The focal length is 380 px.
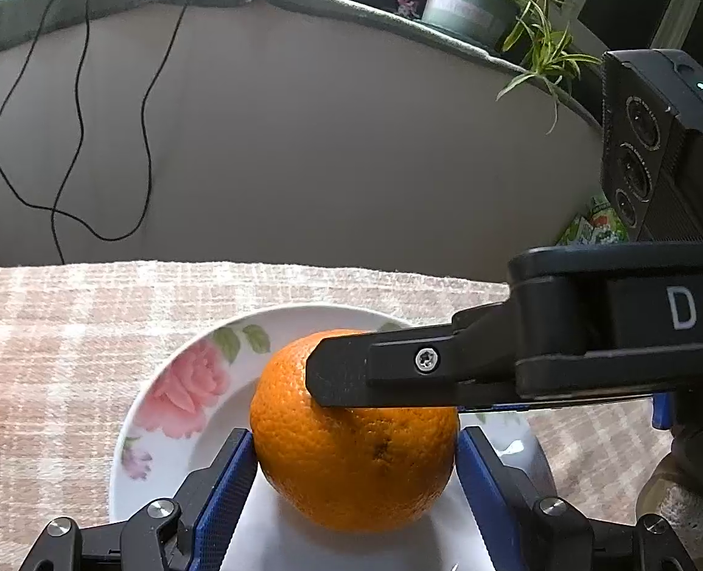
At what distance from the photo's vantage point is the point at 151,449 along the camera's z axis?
0.105 m

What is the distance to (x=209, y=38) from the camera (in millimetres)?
338

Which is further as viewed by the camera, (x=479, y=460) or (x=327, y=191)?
(x=327, y=191)

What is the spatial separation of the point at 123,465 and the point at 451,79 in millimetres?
550

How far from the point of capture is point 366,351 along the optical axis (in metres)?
0.084

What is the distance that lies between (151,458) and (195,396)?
3.2 cm

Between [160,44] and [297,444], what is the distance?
0.438 m

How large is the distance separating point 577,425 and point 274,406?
0.741ft

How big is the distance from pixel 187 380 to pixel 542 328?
12.7cm

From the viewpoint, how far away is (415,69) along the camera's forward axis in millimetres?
441

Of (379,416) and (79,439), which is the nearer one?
(379,416)

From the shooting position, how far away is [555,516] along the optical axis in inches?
2.39

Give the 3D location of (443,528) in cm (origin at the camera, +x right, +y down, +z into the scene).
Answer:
(4.0, 10.4, 13.4)

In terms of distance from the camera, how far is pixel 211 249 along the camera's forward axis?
536mm

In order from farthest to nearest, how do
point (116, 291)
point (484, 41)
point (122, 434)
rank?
point (484, 41) > point (116, 291) > point (122, 434)

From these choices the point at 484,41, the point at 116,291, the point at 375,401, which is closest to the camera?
the point at 375,401

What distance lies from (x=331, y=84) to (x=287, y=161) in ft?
0.394

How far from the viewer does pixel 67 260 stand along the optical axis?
43.9cm

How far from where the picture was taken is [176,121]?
0.393 m

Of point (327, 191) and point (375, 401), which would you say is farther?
point (327, 191)

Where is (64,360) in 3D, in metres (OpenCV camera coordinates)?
(-0.144, 0.031, 0.144)

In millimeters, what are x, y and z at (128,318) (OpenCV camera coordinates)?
(-121, 14, 177)

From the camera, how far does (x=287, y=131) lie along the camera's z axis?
45.6cm
